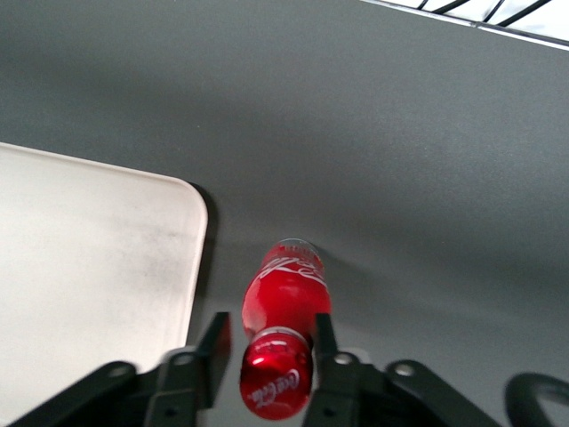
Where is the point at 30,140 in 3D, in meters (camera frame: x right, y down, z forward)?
(-0.228, -0.065, 0.300)

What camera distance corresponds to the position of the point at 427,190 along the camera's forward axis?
0.295 meters

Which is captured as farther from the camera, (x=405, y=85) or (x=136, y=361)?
(x=136, y=361)

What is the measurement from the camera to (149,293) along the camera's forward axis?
0.307m

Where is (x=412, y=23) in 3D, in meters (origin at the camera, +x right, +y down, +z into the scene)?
(0.104, -0.160, 0.285)

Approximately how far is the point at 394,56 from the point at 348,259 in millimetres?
177

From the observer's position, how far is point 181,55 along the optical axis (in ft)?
0.957

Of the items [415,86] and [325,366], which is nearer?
[325,366]

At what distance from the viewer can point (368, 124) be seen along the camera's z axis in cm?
29.2

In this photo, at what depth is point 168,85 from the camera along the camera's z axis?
294 millimetres

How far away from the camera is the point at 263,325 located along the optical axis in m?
0.151

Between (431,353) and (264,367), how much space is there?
24.1cm

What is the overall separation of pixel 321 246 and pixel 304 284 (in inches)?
4.98

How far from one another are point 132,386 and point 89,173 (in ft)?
0.828

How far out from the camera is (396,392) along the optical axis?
95mm

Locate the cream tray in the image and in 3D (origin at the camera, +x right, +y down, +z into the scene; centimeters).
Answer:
(89,268), at (-18.0, 4.9, 30.6)

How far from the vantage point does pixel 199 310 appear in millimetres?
308
